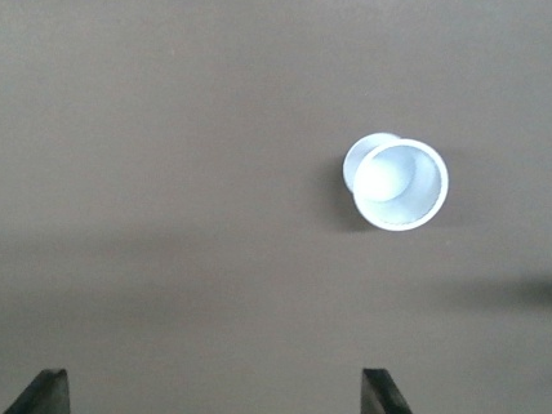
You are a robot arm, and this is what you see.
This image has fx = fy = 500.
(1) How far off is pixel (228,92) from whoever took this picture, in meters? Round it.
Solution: 0.57 m
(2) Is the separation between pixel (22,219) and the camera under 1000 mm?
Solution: yes
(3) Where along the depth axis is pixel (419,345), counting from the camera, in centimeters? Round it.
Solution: 65 cm
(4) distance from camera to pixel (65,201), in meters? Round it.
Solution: 0.60 m
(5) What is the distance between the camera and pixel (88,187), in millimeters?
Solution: 594 mm
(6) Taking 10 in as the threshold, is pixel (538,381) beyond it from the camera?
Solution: yes
